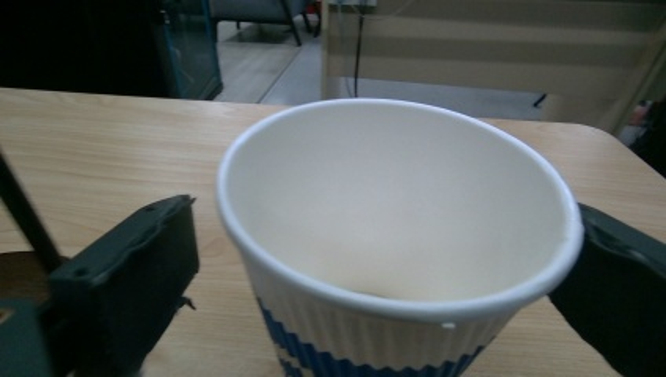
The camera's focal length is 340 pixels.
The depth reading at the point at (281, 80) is 2.251 meters.
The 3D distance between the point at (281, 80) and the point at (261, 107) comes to 2.041 meters.
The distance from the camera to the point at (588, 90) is 1.291 meters.
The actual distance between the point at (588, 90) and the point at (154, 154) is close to 1.557 meters.
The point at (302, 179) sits 0.098 meters from the camera.
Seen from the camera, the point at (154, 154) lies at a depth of 0.254 meters.
